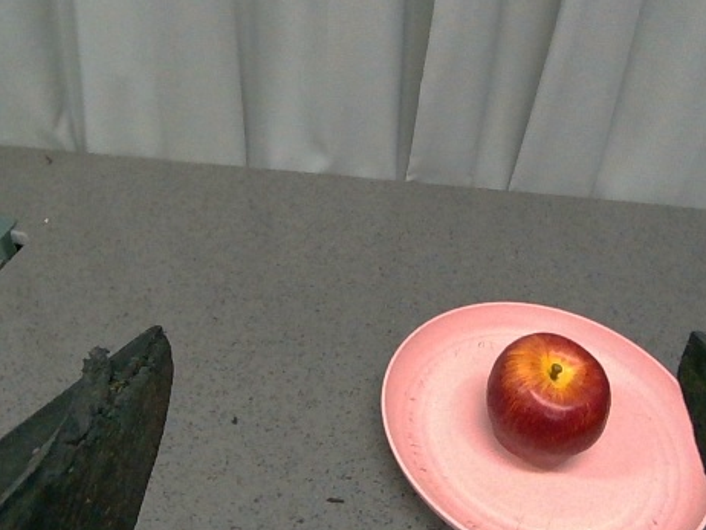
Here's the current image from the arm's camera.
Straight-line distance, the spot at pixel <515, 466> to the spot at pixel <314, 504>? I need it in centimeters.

About 14 cm apart.

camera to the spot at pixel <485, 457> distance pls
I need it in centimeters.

It's 42 cm away.

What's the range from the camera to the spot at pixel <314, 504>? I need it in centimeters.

About 39 cm from the camera.

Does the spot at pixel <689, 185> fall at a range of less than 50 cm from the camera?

no

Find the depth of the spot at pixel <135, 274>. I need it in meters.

0.58 m from the camera.

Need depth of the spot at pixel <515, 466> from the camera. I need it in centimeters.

42 cm or so.

